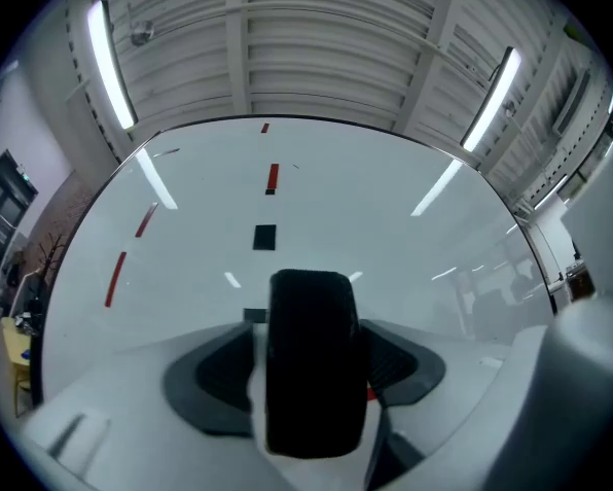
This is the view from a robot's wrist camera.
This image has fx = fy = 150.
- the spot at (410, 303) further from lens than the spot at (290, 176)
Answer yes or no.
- no
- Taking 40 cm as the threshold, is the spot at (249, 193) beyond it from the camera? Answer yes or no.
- no
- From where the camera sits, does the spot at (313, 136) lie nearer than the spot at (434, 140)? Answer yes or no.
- yes
